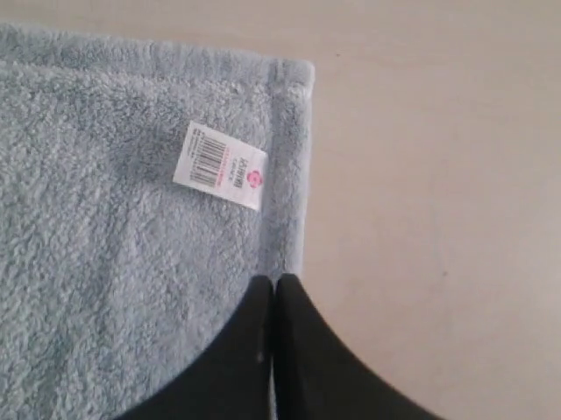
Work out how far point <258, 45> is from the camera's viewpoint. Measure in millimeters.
~230 millimeters
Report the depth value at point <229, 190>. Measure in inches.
~8.3 inches
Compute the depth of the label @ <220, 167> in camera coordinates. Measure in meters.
~0.210 meters
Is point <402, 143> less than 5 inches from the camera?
no
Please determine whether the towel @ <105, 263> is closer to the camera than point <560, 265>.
yes
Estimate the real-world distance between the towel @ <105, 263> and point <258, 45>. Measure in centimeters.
~13.3 centimeters
